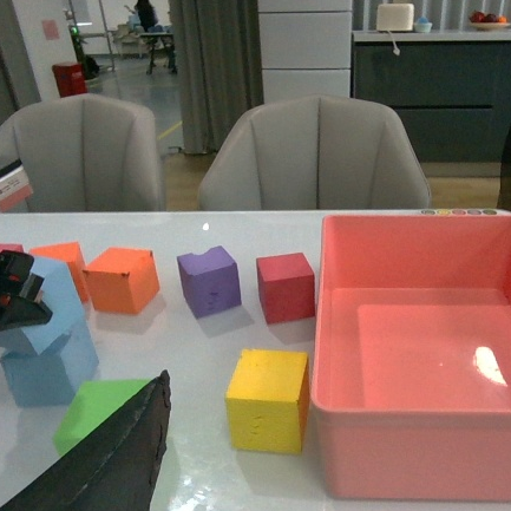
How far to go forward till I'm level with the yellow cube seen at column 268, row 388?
Around 207 mm forward.
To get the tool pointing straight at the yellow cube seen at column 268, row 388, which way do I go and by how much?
Move 41 mm to the left and 198 mm down.
